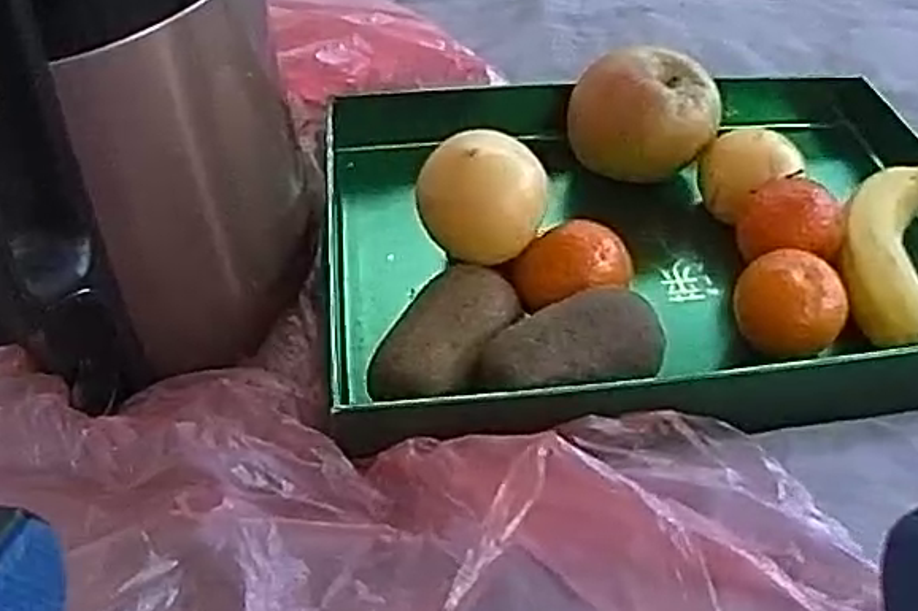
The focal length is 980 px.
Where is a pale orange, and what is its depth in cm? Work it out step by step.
Location: (478, 195)
Edges: (440, 143), (525, 248)
Size in the image = sqrt((525 - 440)**2 + (248 - 143)**2) = 135 px
Actual size ~ 5.2 cm
Depth = focal length * actual size / size in the image = 980 * 5.2 / 135 = 37.7 cm
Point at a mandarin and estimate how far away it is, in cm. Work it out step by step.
Location: (578, 267)
Edges: (509, 275), (625, 248)
Size in the image = sqrt((625 - 509)**2 + (275 - 248)**2) = 119 px
Actual size ~ 4.6 cm
Depth = focal length * actual size / size in the image = 980 * 4.6 / 119 = 37.9 cm
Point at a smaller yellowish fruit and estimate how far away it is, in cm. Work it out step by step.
Location: (750, 167)
Edges: (702, 198), (782, 135)
Size in the image = sqrt((782 - 702)**2 + (198 - 135)**2) = 102 px
Actual size ~ 4.7 cm
Depth = focal length * actual size / size in the image = 980 * 4.7 / 102 = 45.2 cm
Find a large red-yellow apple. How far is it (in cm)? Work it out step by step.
Location: (640, 113)
Edges: (566, 115), (721, 115)
Size in the image = 721 - 566 = 155 px
Actual size ~ 7.4 cm
Depth = focal length * actual size / size in the image = 980 * 7.4 / 155 = 46.8 cm
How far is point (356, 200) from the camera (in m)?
0.459
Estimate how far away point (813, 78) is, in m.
0.516
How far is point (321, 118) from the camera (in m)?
0.481
